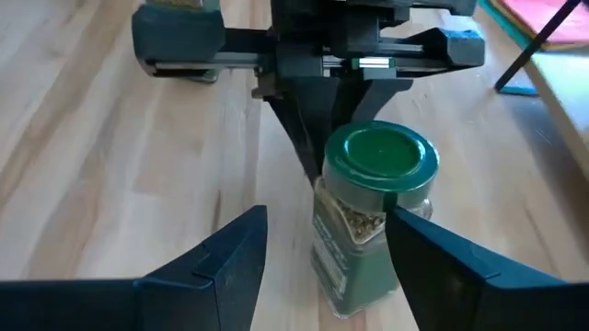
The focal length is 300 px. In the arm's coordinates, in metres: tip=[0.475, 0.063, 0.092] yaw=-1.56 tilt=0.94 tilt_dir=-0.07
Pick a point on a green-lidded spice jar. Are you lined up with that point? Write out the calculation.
Green-lidded spice jar: pixel (369, 225)
Where the gripper would land if it went straight down: (297, 280)
Gap right in the image ~ 0.018 m
Gap up in the image ~ 0.002 m
Image right, in the arm's axes = (cos(yaw), sin(yaw)) = (cos(-1.56), sin(-1.56)) = (0.011, -1.000)
Image up, in the arm's axes = (-sin(yaw), cos(yaw)) = (1.000, 0.011)
Move = gap right * image right + gap up * image up = 0.018 * (0.011, -1.000) + 0.002 * (1.000, 0.011) = (0.002, -0.018) m
New position = tip + move = (0.475, 0.063) + (0.002, -0.018) = (0.477, 0.045) m
Length of the move = sqrt(0.002**2 + (-0.018)**2) = 0.018 m
Lined up (within 0.02 m)? 0.018 < 0.02, so yes
